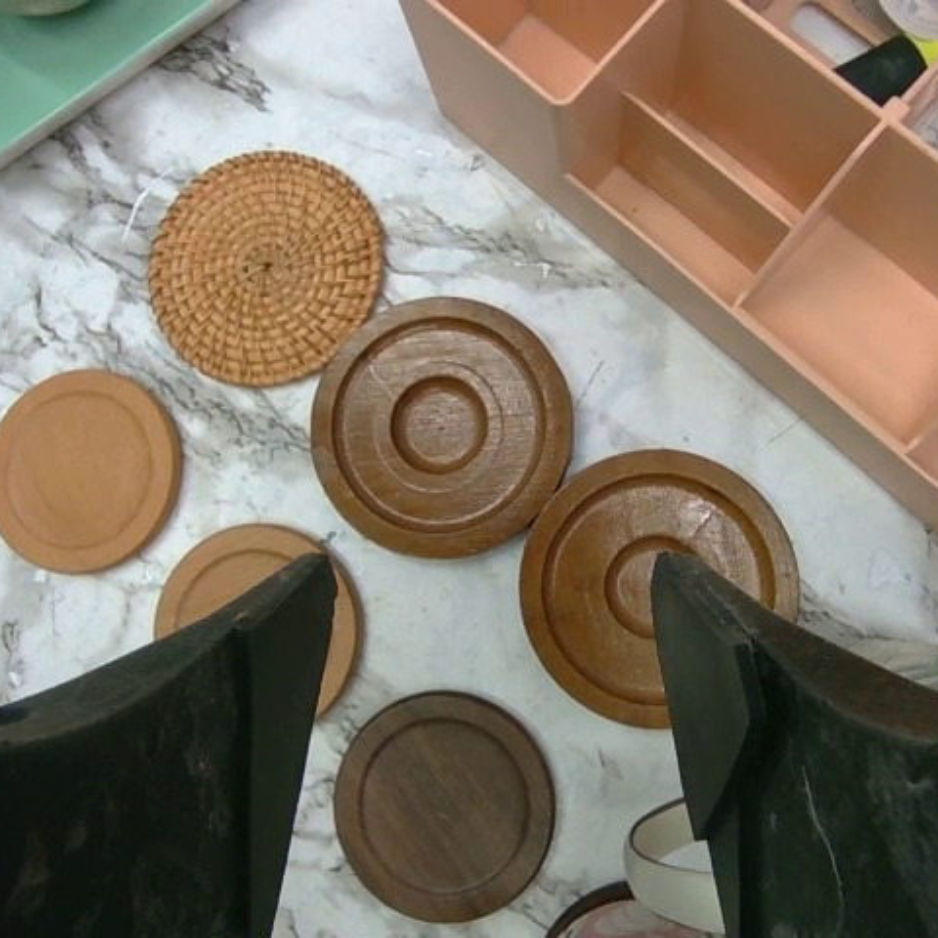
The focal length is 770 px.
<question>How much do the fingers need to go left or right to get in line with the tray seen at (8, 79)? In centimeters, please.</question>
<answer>Left 23.3 cm.</answer>
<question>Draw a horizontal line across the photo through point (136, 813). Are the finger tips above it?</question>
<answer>Yes.</answer>
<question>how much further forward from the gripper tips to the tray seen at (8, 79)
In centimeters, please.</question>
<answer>~29.4 cm.</answer>
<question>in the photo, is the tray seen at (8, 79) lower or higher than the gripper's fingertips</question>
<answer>Higher.</answer>
